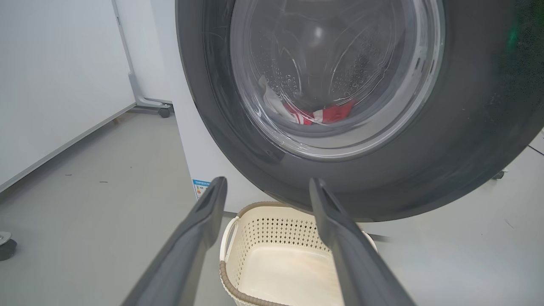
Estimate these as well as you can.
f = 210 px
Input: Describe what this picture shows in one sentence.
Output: Two dark gripper fingers reach towards a front-loading washing machine with red and white items behind its round door, and a cream basket sits on the grey floor below.
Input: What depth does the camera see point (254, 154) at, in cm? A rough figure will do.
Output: Close to 43cm.
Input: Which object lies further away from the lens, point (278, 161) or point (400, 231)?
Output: Point (400, 231) is further away.
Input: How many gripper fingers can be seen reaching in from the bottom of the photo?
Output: Two fingers
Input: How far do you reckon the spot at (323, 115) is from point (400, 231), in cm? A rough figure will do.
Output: Somewhere around 46cm.
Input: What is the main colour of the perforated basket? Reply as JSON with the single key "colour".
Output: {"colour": "cream"}
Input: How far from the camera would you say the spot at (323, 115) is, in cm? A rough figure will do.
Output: I'd say 45cm.
